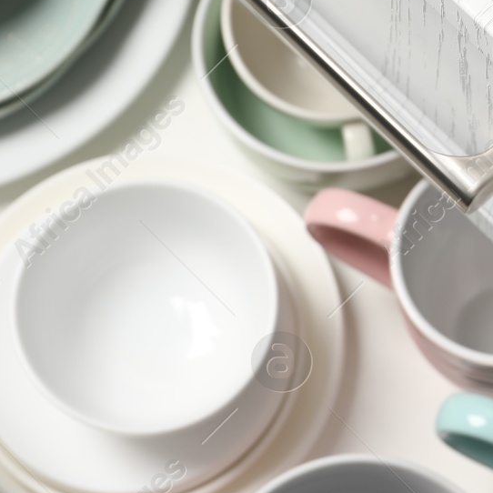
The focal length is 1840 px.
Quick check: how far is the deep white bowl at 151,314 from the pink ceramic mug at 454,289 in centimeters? 12.4 cm
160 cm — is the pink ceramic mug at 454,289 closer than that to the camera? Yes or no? yes
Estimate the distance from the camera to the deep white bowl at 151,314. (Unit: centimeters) 75.1 cm
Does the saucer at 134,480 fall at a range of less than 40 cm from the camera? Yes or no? no
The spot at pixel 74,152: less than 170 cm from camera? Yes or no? yes
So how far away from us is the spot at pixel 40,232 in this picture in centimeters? 73.1 cm
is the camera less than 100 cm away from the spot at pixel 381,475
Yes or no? yes
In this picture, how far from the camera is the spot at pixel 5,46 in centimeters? 76.1 cm
